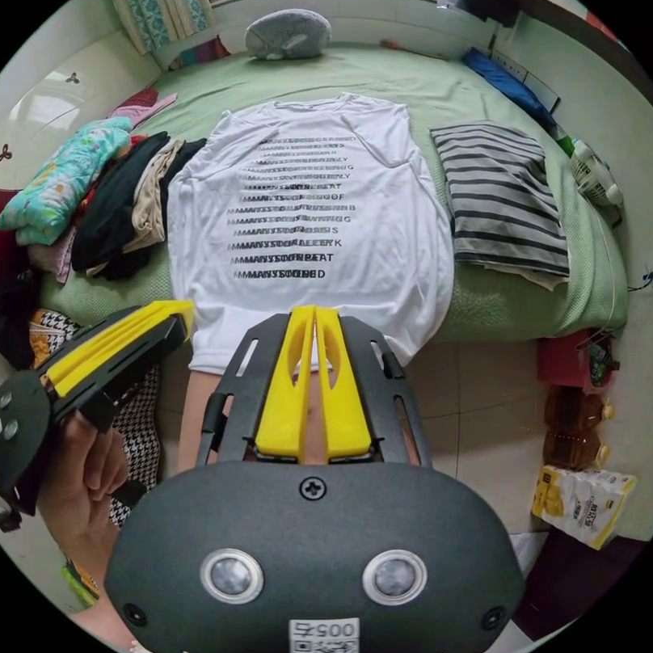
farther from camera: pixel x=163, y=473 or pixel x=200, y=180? pixel x=163, y=473
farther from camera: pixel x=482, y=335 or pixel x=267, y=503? pixel x=482, y=335
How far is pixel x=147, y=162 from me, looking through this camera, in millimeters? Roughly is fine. about 350 millimeters
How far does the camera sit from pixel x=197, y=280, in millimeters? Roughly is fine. about 403 millimeters
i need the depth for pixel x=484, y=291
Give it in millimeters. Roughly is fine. about 366 millimeters
